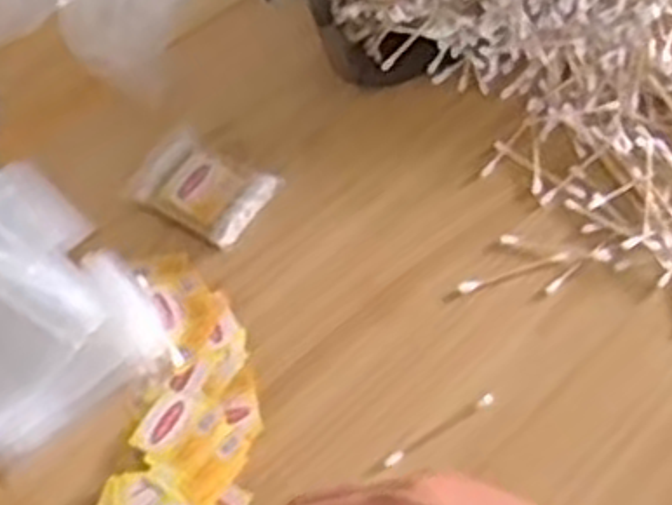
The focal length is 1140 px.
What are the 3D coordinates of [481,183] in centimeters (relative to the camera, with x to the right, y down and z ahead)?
(9.6, -4.5, 75.3)

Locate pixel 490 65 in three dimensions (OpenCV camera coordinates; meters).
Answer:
(0.107, -0.130, 0.785)

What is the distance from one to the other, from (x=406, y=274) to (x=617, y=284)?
13.3cm

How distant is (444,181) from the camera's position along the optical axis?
75.9 cm

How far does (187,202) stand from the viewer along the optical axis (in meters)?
0.759

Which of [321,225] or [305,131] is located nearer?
[321,225]

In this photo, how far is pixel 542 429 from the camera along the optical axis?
0.674m

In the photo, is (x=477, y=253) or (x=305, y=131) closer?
(x=477, y=253)

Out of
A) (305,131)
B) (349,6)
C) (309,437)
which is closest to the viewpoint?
(309,437)

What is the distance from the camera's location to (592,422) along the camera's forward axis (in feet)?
2.207

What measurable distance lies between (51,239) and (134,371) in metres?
0.102

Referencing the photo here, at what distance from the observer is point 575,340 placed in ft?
2.263

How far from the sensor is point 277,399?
27.39 inches

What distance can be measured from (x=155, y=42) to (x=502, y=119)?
0.778ft

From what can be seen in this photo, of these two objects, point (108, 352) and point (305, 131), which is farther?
point (305, 131)

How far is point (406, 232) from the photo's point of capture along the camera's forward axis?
73.5cm

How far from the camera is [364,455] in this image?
2.199 ft

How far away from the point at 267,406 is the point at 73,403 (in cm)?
11.1

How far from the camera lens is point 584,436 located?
67.2cm

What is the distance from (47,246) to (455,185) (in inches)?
10.18

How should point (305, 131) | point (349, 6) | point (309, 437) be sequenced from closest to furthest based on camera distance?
point (309, 437)
point (349, 6)
point (305, 131)

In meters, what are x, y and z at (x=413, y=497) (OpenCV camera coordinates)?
(0.024, 0.075, 0.357)

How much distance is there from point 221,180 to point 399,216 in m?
0.119
